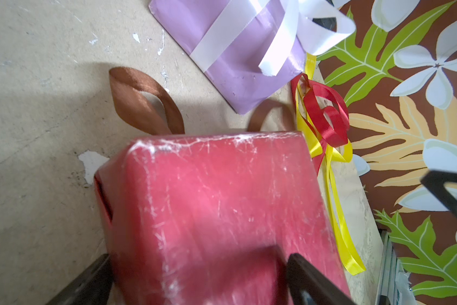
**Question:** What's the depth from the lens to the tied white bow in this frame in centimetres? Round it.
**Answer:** 15 cm.

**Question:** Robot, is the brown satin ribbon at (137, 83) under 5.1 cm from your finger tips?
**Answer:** no

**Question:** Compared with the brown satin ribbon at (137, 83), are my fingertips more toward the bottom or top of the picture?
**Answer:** The fingertips are nearer the bottom of the picture than the brown satin ribbon at (137, 83).

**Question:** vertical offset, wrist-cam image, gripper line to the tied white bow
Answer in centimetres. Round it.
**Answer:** Looks like 10 cm up.

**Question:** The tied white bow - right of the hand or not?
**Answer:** yes

